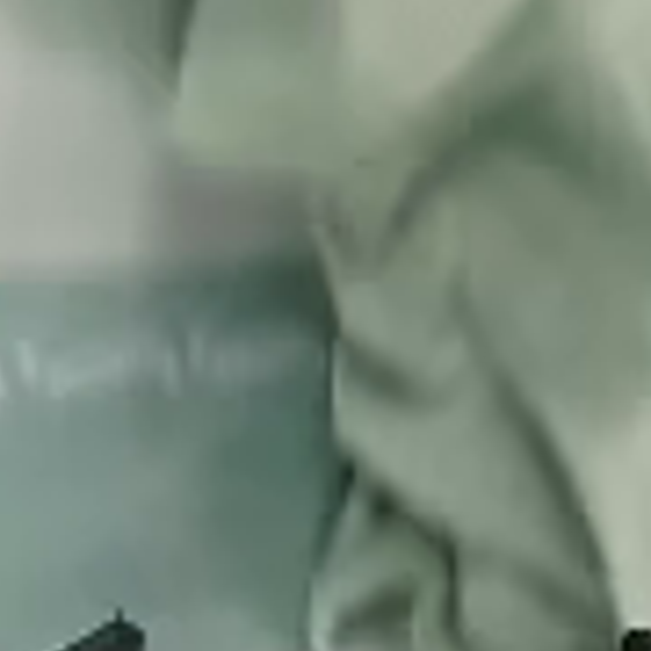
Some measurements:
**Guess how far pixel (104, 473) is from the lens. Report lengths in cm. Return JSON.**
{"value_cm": 30.2}

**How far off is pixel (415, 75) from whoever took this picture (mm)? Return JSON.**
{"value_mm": 324}

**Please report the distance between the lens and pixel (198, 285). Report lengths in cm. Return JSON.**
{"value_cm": 30.5}

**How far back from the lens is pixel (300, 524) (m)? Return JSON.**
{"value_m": 0.336}

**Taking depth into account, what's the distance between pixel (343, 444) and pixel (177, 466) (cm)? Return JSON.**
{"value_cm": 3.9}

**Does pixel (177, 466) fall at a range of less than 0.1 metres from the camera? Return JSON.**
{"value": false}

